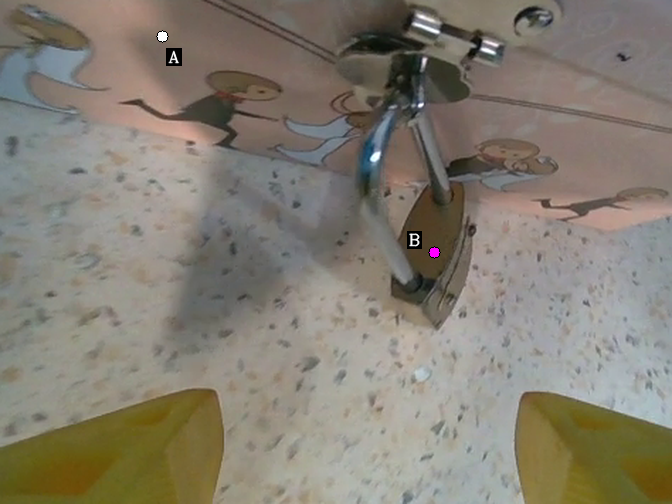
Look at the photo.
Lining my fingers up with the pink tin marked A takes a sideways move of 32 millimeters left.
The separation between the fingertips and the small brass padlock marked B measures 42 millimeters.
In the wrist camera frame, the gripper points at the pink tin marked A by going up.
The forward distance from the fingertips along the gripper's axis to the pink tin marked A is 20 millimeters.
